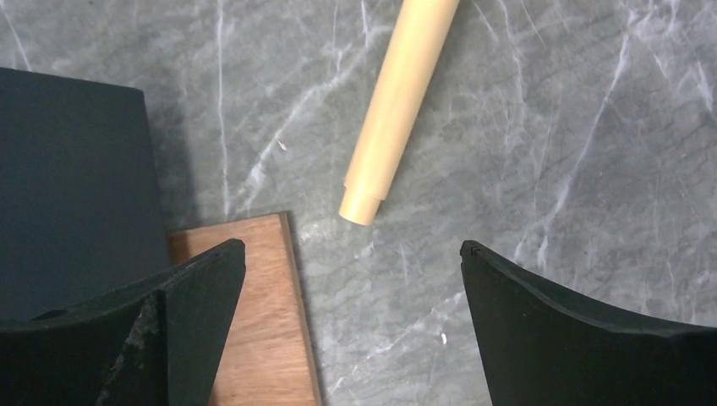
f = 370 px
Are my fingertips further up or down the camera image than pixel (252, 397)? In the camera image, the fingertips appear further up.
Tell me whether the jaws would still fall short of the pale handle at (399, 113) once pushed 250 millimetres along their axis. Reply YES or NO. NO
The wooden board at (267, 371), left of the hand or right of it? I'm going with left.
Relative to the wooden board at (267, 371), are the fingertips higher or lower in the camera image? The fingertips are higher in the camera image.
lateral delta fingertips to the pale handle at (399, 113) About 27 millimetres to the right.
